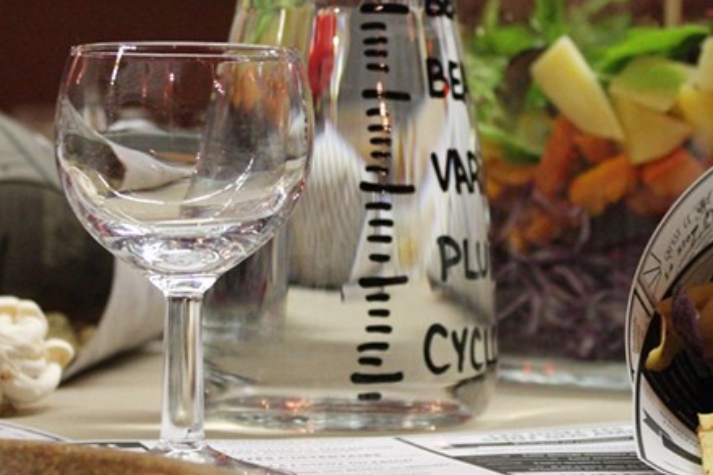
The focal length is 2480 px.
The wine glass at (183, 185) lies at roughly 72.3 cm from the camera.
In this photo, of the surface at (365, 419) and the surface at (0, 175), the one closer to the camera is the surface at (365, 419).
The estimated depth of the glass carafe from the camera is 83.5 cm.
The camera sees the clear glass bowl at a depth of 91.5 cm.
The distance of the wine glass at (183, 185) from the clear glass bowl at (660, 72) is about 25.1 cm.
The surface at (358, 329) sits 82.1 cm from the camera.
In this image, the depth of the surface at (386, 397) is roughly 82.4 cm.
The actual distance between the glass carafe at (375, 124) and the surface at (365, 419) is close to 9.9 cm.
